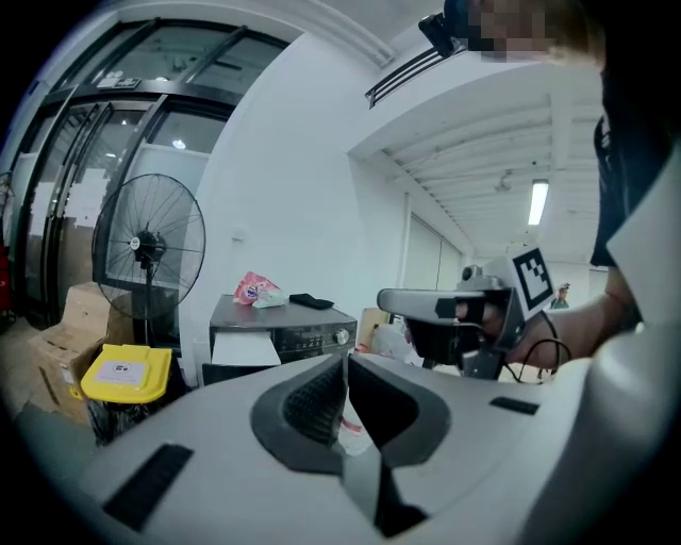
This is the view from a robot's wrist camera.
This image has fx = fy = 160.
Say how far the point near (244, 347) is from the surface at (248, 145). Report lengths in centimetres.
About 145.5 cm apart.
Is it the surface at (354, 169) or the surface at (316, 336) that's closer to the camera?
It looks like the surface at (316, 336) is nearer.
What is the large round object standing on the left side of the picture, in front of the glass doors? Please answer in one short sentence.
It is a black pedestal fan.
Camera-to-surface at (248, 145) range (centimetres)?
It's roughly 97.9 cm from the lens.
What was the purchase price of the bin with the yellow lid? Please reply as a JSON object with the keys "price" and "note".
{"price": null, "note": "The price cannot be determined from the photo."}
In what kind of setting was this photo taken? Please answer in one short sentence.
It was taken indoors, in a room with white walls and dark-framed glass doors.
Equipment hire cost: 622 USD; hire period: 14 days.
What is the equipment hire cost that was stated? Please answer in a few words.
622 USD
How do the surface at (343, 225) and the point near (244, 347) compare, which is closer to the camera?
Should be the point near (244, 347).
